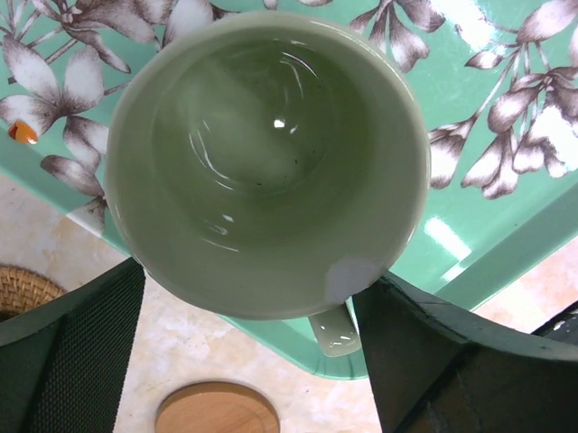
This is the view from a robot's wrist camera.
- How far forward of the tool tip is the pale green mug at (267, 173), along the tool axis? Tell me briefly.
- About 33 millimetres.
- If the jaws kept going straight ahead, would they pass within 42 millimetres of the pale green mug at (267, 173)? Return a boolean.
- True
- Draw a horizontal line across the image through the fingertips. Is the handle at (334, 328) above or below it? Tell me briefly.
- The handle at (334, 328) appears below the fingertips in the image.
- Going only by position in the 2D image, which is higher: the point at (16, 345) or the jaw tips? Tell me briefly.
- The jaw tips are higher in the 2D image.
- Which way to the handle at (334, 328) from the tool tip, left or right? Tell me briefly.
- The handle at (334, 328)? right.
